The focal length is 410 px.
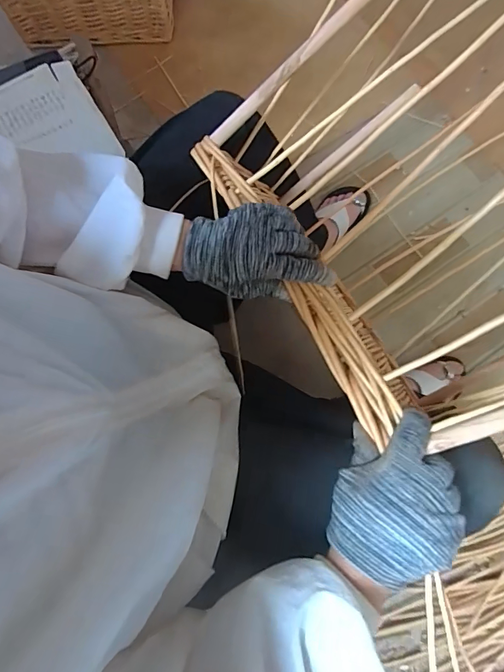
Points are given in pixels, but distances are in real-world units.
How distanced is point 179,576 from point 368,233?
81.6 cm

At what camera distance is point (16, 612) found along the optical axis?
19.5 centimetres

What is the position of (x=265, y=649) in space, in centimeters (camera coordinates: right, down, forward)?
(0.9, 22.1, 31.0)

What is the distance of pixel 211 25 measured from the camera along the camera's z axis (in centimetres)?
102.3

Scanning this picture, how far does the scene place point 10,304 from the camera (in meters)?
0.282

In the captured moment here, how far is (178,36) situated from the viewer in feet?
3.424

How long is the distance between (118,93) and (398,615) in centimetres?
130.7

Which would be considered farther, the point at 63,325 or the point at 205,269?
the point at 205,269

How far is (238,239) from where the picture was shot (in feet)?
1.184

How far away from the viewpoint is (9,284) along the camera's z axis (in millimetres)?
290

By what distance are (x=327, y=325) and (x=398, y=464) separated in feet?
0.417

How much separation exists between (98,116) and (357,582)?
68.1 cm

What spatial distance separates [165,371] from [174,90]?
0.887 metres

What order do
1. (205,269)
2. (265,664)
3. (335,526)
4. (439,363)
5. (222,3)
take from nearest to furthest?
(265,664)
(335,526)
(205,269)
(439,363)
(222,3)

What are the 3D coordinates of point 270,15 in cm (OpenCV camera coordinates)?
(4.7, -84.4, 99.7)

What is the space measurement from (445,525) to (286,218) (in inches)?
11.09

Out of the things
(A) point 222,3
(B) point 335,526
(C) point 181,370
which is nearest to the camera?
(B) point 335,526

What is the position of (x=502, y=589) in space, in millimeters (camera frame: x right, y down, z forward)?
(478, 481, 848)

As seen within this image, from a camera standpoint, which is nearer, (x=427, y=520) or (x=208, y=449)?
(x=427, y=520)

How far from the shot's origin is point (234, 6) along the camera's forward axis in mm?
1005

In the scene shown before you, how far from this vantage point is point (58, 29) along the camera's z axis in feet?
3.147

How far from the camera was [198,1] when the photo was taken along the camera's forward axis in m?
1.004

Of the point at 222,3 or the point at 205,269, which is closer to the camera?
the point at 205,269
